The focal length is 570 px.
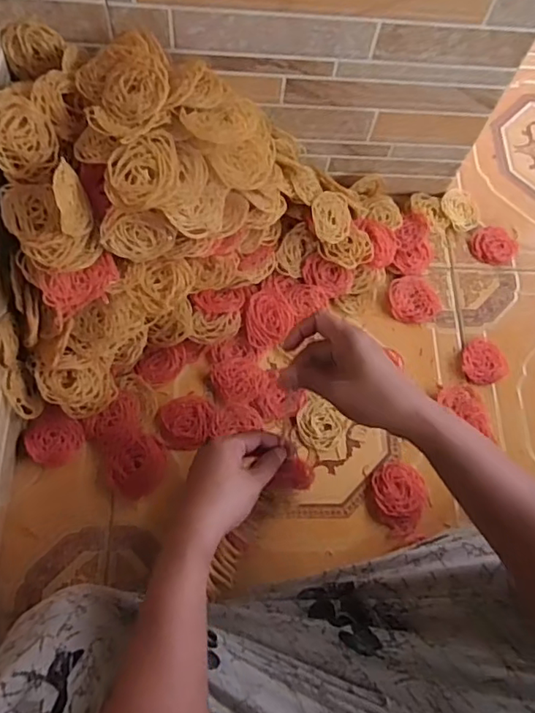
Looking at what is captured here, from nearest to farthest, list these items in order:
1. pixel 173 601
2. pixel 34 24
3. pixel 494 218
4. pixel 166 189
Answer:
pixel 173 601 < pixel 166 189 < pixel 34 24 < pixel 494 218

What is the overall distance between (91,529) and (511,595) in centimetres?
38.9

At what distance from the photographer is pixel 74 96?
506 mm

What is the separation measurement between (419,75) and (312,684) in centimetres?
57.8

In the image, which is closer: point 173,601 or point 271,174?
point 173,601

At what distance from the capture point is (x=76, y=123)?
0.506 meters

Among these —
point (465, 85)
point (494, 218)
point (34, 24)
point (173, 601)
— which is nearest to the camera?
point (173, 601)

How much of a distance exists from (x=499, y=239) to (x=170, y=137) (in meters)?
0.468

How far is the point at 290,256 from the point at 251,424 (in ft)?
0.663

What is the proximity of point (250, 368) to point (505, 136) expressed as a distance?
0.530 meters

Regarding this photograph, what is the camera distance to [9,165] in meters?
0.489

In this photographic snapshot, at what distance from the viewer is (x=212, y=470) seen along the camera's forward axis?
1.569ft

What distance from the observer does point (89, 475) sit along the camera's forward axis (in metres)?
0.584

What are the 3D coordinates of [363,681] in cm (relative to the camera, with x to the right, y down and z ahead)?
(7.6, 25.9, 45.3)

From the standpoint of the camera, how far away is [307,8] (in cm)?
51.6

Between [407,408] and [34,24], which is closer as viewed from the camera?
[407,408]

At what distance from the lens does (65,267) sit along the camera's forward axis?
0.496m

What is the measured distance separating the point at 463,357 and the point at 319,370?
0.258 meters

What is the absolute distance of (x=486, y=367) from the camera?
2.181ft

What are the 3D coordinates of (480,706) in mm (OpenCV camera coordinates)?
(160, 263, 428)

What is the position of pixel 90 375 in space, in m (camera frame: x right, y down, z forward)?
(-0.177, 0.019, 0.570)

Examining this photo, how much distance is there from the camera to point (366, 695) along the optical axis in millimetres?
443

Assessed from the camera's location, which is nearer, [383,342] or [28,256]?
[28,256]
